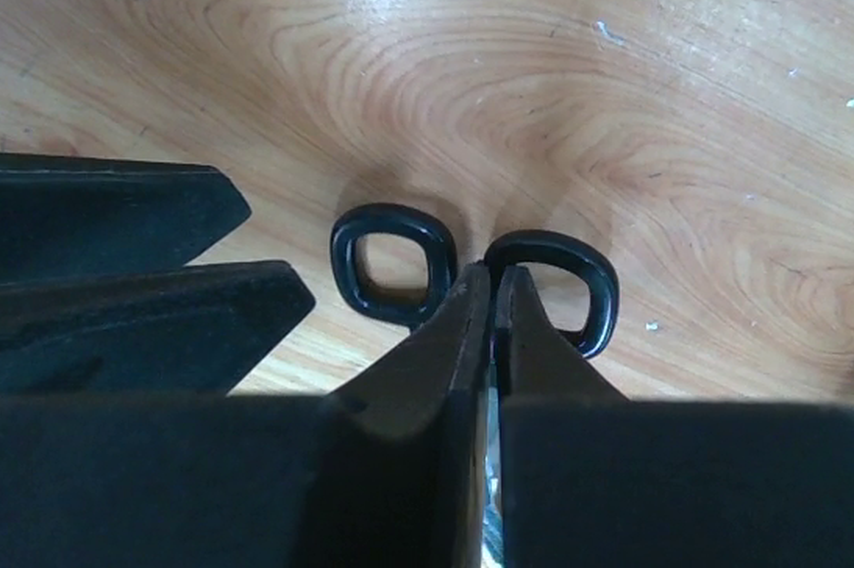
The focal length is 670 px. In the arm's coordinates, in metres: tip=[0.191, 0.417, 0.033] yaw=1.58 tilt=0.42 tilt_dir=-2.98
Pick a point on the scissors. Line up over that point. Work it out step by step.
Scissors: at (530, 245)
Going straight down, the gripper lands at: (503, 260)
Gap right in the picture ~ 0.006 m
Gap up in the picture ~ 0.005 m
Picture right, in the arm's axes = (cos(yaw), sin(yaw)) = (cos(1.58), sin(1.58)) = (-0.009, 1.000)
Picture up, in the arm's axes = (-sin(yaw), cos(yaw)) = (-1.000, -0.009)
Move = gap right * picture right + gap up * picture up = 0.006 * (-0.009, 1.000) + 0.005 * (-1.000, -0.009) = (-0.005, 0.006) m
Target = tip + move = (0.191, 0.417) + (-0.005, 0.006) = (0.186, 0.423) m
Length of the move = sqrt((-0.005)**2 + 0.006**2) = 0.008 m
Lined up already (within 0.02 m)? 0.008 < 0.02, so yes
